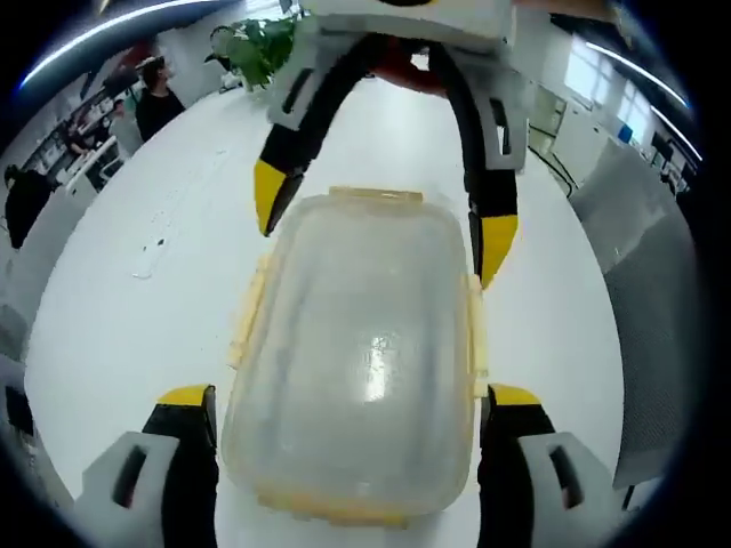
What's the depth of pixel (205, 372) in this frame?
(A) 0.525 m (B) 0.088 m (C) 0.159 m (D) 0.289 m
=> C
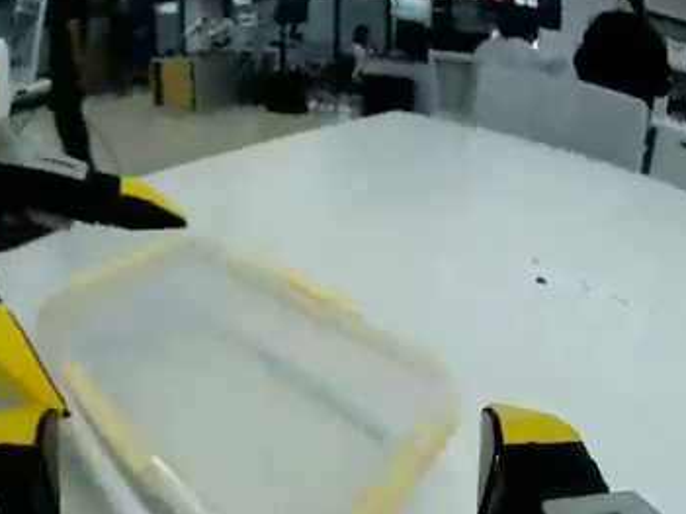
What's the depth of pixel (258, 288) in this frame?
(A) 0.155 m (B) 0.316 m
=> B
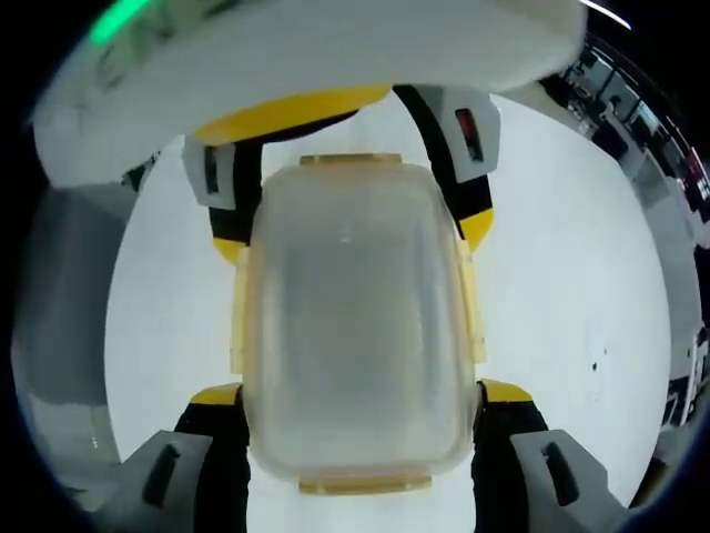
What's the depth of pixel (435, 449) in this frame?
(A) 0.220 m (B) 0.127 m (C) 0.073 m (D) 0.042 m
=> C
